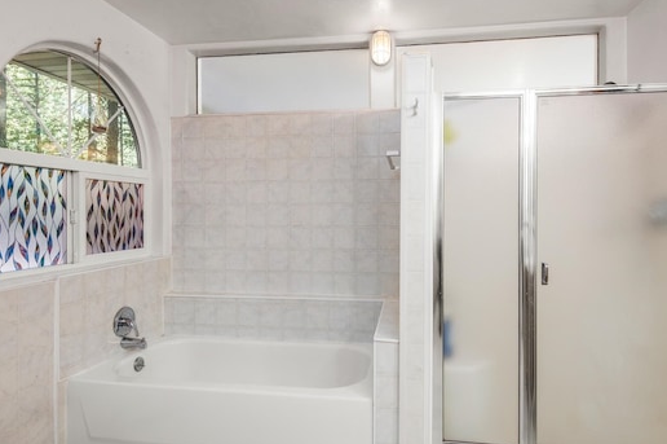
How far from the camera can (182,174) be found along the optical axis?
3098 millimetres

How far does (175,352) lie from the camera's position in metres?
2.92

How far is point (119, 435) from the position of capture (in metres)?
2.21

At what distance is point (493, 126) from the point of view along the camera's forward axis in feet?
6.09

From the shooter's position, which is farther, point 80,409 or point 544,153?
point 80,409

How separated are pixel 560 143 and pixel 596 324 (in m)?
0.85

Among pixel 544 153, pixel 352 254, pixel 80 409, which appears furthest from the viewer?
pixel 352 254

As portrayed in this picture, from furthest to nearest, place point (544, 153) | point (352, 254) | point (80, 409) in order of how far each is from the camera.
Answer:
point (352, 254)
point (80, 409)
point (544, 153)

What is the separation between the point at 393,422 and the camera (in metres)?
1.93

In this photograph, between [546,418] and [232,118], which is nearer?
[546,418]

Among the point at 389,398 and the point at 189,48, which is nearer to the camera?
the point at 389,398

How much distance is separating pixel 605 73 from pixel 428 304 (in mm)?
1982

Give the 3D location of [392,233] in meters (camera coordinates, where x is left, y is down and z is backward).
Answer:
(-0.41, 0.08, -2.78)

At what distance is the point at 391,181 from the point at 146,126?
1770 millimetres

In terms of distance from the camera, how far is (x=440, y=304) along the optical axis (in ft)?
6.33

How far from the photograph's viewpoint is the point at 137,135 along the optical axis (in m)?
2.94

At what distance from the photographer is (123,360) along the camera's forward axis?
2515mm

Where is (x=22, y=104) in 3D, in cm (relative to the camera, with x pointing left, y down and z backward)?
(154, -59, -211)

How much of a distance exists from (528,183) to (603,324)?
2.41ft

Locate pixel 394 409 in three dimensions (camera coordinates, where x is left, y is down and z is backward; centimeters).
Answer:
(-29, 87, -193)

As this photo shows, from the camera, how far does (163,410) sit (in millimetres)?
2164

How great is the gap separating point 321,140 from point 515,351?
180 cm

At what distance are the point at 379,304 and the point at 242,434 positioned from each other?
3.76 ft
